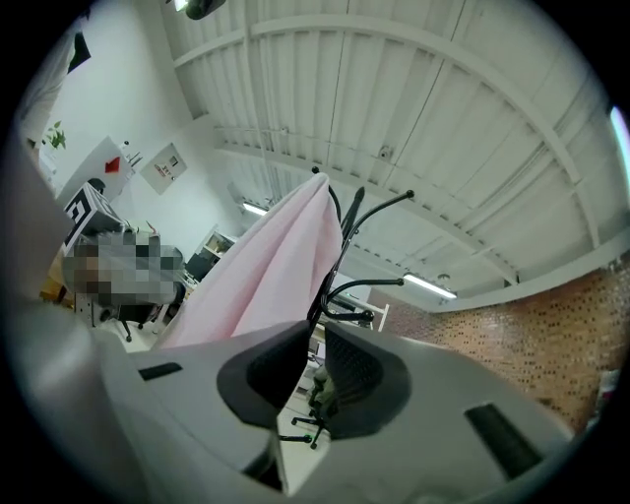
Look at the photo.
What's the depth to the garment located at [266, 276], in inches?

I'd estimate 4.6 in.

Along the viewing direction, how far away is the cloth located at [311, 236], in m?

Around 0.148 m.

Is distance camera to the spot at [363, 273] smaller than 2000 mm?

No

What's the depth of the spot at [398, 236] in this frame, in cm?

It's 215.9 cm away.

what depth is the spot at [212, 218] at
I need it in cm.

That's 274.9 cm.

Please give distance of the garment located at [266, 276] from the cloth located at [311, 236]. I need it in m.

That's roughly 0.059 m.

